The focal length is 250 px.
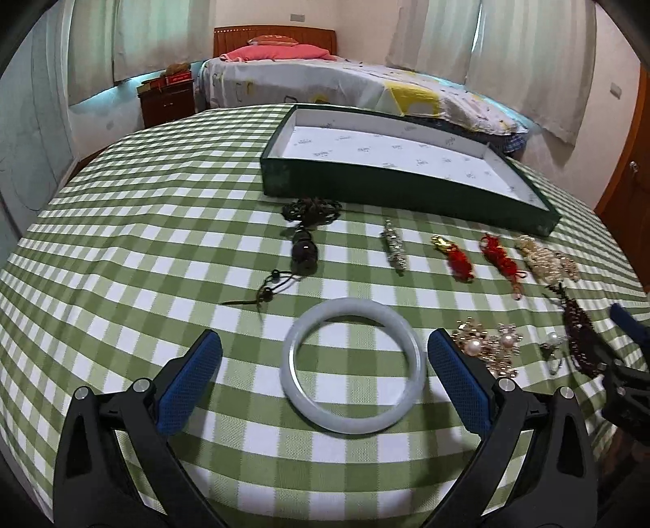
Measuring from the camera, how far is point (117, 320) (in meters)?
0.110

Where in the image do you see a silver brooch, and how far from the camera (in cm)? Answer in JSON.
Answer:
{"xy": [393, 246], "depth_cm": 16.3}

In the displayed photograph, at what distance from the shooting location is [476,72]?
1.137m

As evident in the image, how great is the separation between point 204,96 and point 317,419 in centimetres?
231.1

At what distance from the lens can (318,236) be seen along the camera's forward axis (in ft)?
0.569

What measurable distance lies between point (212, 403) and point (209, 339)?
3.1 centimetres

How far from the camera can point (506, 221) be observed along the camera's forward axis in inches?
8.03

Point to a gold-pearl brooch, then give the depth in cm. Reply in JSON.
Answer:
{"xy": [484, 349], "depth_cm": 10.8}

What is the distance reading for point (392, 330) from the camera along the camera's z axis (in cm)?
12.6

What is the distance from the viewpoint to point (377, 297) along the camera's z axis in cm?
14.3

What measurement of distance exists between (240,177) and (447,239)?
0.638 ft

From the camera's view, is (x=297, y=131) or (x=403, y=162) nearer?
(x=403, y=162)

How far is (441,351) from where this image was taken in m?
0.096

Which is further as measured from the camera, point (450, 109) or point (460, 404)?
point (450, 109)

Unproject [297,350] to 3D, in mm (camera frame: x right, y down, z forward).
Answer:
(-13, 43, 117)

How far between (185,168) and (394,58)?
2.269 m

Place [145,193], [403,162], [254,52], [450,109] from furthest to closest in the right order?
[254,52]
[450,109]
[403,162]
[145,193]

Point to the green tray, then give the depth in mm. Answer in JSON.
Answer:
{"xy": [406, 195], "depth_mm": 195}

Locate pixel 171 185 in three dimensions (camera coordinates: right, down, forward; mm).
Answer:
(-153, -77, 207)

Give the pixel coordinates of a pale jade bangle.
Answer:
[293, 378]

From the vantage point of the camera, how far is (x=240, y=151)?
10.39 inches

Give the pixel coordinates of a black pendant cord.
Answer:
[304, 252]
